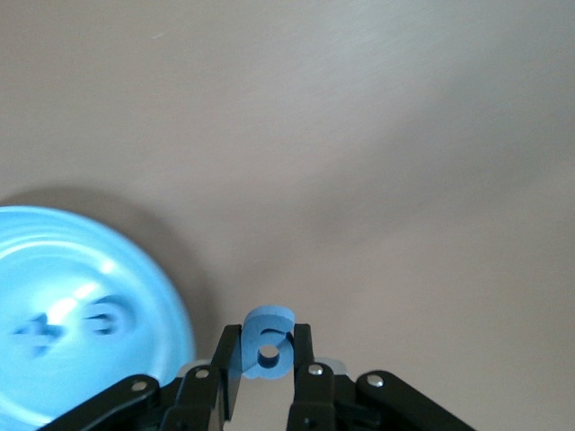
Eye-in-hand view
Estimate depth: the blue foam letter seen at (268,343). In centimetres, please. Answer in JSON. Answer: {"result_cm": 14.6}
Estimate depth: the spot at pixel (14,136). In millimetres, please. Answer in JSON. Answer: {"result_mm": 226}
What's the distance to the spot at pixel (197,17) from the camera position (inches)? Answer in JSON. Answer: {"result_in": 8.5}
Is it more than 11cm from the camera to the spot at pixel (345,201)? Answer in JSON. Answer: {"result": true}
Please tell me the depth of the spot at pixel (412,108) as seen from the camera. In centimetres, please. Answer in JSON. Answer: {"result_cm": 23.0}
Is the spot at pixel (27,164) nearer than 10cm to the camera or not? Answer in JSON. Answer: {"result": false}
